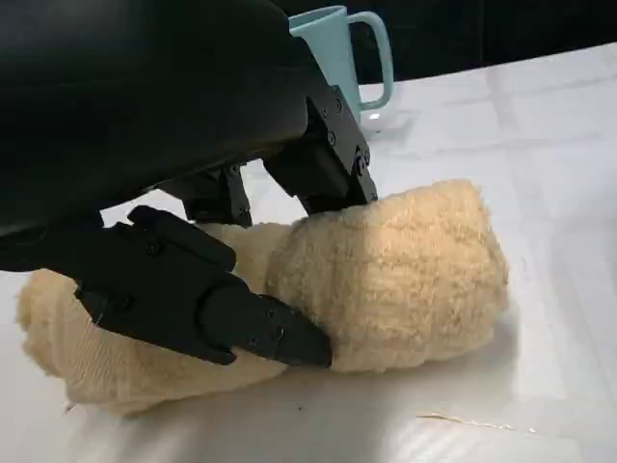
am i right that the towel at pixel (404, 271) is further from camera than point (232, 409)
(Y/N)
N
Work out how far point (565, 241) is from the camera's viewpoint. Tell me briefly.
Its depth is about 17.1 cm.
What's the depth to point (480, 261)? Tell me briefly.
It's roughly 11.7 cm from the lens.
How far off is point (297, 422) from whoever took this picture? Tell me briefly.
It's about 13.7 cm away.
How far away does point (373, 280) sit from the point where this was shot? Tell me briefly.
The camera is 11.8 cm from point (373, 280).
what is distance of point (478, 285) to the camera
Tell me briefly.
It's roughly 11.7 cm from the lens.
